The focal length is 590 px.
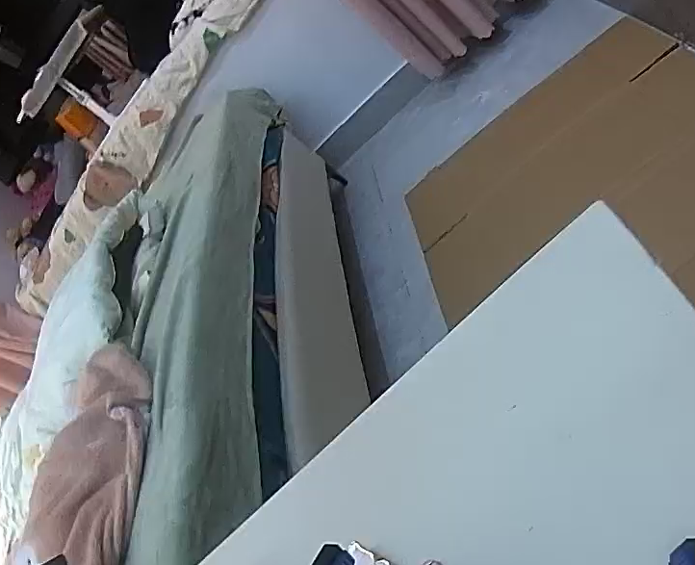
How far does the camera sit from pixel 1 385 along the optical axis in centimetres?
208.9

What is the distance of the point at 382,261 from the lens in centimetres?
136.9

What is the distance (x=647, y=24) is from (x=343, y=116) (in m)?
0.956

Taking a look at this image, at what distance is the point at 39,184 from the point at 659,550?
2.891 m

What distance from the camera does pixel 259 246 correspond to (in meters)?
1.101

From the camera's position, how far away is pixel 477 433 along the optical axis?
0.269 meters

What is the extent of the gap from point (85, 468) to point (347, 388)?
42.7 centimetres

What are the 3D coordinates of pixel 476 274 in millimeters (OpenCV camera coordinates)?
(235, -15, 1074)

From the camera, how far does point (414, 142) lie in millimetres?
1576

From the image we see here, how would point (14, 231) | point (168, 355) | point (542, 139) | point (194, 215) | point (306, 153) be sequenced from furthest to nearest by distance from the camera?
point (14, 231)
point (306, 153)
point (542, 139)
point (194, 215)
point (168, 355)

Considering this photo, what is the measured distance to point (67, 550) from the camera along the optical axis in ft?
1.908

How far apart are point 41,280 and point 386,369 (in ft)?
4.922

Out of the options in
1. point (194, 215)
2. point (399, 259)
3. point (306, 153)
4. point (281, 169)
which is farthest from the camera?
point (306, 153)

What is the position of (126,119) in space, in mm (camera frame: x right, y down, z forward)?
(-711, -521, 1724)

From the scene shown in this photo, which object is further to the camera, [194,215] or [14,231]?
[14,231]

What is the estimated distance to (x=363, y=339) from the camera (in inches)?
49.63

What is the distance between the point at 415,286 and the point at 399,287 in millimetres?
50

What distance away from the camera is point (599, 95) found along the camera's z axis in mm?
1079

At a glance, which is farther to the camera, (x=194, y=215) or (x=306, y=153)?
(x=306, y=153)

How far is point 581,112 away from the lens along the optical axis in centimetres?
109.2

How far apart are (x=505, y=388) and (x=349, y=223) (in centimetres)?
135.1

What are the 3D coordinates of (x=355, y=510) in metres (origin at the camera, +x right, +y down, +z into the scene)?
(0.001, 0.125, 0.313)

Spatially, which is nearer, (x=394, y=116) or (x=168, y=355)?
(x=168, y=355)
